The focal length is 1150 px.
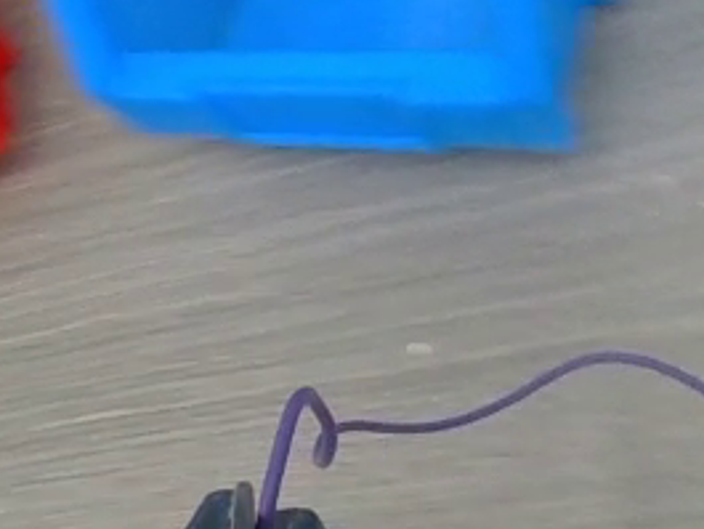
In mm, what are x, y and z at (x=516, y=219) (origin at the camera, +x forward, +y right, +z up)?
(358, 50, 13)

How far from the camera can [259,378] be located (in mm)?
374

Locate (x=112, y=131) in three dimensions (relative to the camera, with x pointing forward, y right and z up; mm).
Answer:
(435, -90, 49)

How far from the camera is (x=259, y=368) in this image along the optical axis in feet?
1.232

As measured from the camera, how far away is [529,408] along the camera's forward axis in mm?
336

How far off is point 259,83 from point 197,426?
11.4cm

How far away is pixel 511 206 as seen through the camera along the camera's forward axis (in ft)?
1.184

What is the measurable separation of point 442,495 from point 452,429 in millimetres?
20

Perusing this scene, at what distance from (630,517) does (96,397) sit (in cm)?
18.7

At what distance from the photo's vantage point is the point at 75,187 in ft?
1.421

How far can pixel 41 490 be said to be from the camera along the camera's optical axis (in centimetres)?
39.3

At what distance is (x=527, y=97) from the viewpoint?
309 mm

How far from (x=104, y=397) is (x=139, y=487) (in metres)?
0.037

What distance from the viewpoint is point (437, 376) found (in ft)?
1.151

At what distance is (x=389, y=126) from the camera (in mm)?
344

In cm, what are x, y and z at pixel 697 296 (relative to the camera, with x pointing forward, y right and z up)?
(32.9, 9.6, -1.0)

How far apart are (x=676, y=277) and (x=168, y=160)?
0.185 m

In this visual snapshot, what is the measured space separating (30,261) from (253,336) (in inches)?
4.09
